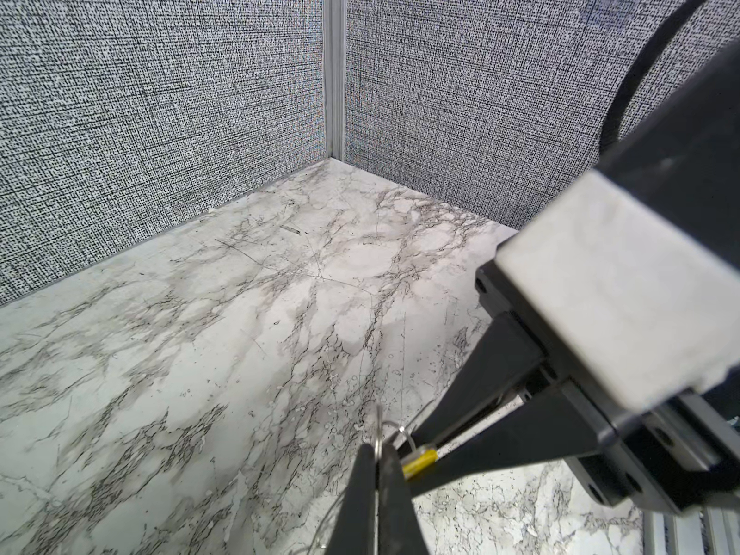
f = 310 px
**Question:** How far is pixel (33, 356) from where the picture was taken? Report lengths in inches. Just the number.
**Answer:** 13.7

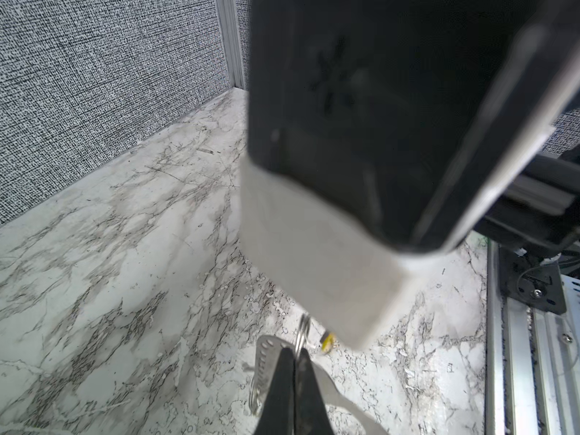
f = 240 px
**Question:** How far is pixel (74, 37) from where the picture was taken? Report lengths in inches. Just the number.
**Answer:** 17.6

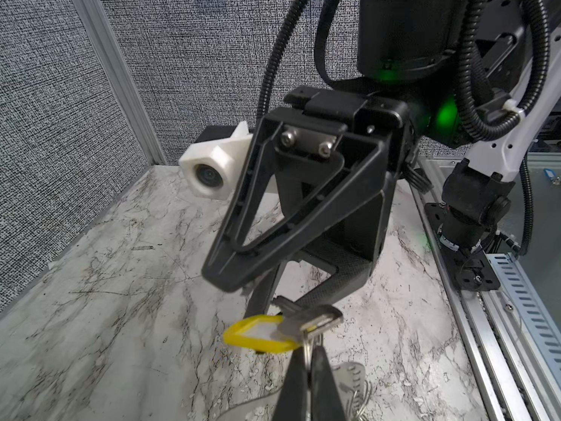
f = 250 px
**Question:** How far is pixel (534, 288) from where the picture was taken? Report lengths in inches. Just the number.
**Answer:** 14.2

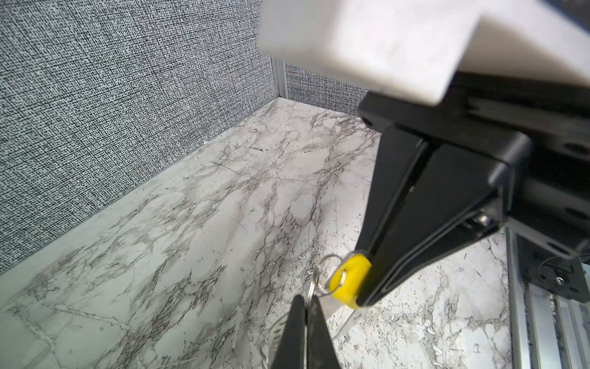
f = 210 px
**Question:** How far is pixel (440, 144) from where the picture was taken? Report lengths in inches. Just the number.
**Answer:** 3.2

